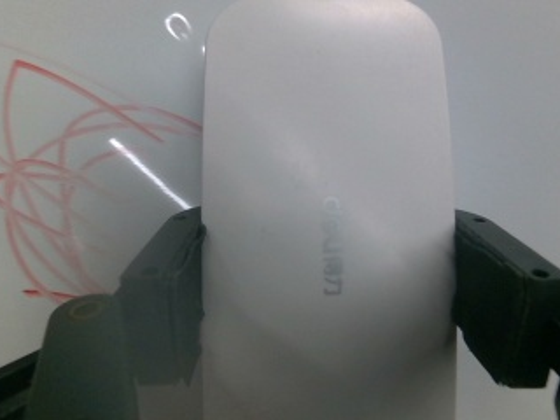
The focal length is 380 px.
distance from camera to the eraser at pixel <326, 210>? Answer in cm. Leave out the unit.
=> 8.4
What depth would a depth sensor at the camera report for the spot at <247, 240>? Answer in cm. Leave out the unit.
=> 8.5
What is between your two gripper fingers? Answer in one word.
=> Eraser
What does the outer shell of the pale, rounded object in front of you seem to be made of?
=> It seems to be made of smooth, hard plastic.
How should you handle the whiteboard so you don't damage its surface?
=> Wipe it with light, even pressure and keep your hard gripper fingers from scraping it.
